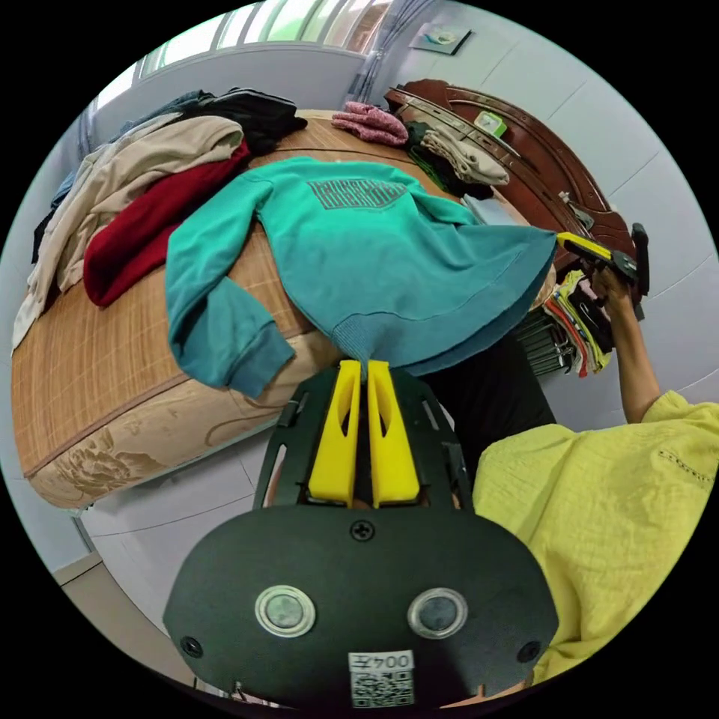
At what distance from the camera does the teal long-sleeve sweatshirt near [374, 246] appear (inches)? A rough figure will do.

It's about 16 in away.

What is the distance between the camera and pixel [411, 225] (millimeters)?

It's about 440 mm away.

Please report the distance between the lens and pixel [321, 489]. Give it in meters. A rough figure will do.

About 0.06 m from the camera.

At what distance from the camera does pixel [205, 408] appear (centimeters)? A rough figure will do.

26 cm, roughly.

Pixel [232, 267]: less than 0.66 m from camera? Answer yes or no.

yes

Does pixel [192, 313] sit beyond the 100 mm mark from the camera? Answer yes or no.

yes

